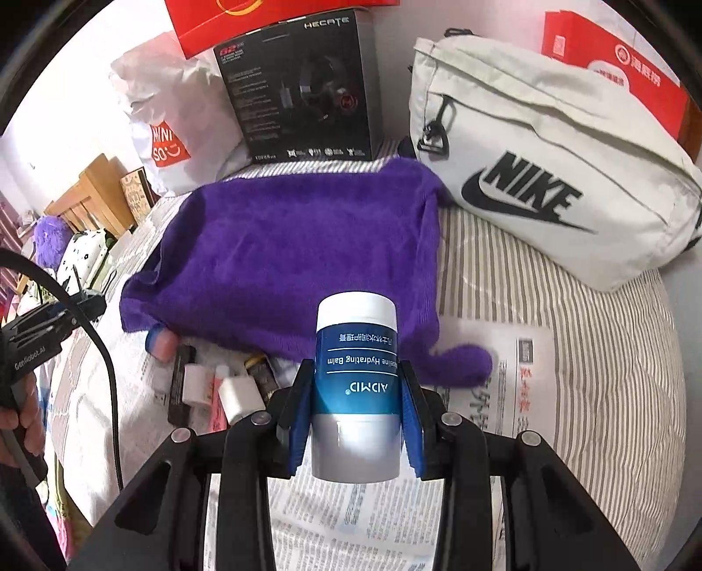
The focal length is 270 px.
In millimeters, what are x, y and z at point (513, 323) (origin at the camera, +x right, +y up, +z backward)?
(132, -21, -201)

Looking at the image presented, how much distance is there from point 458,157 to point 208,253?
0.306m

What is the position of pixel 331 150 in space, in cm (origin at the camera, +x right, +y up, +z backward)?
(-3.8, 22.3, -36.4)

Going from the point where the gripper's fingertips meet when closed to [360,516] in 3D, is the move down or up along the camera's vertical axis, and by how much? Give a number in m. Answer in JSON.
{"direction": "down", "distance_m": 0.113}

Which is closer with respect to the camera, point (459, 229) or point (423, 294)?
point (423, 294)

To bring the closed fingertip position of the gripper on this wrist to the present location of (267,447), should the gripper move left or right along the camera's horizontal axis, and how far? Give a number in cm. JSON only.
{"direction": "left", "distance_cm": 2.6}

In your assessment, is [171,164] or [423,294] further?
[171,164]

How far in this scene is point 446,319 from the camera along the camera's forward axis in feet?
0.710

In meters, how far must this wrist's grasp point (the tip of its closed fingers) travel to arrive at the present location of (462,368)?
0.078

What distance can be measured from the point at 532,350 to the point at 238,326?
23.5 cm

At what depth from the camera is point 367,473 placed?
0.252 feet

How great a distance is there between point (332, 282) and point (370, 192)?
0.119 m

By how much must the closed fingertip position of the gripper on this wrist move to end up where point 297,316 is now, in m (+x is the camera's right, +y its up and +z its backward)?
(-0.053, 0.020, -0.102)

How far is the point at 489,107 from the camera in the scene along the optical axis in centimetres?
18.5

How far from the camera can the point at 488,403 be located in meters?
0.172

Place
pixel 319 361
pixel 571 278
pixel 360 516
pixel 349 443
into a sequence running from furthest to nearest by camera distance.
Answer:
pixel 571 278 > pixel 360 516 > pixel 319 361 > pixel 349 443

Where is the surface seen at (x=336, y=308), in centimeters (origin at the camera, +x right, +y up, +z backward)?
(-0.8, -0.4, -10.7)

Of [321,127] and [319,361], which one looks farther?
[321,127]

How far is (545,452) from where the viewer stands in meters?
0.052

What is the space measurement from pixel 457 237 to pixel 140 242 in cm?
49.8

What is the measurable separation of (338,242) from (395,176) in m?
0.099

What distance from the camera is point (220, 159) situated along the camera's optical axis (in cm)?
37.0

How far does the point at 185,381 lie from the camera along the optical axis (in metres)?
0.185

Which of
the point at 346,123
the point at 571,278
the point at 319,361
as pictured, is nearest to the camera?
the point at 319,361

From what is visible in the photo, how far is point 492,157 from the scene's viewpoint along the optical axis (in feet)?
0.676

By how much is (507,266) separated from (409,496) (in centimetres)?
22.4

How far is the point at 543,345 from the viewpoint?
0.181 metres
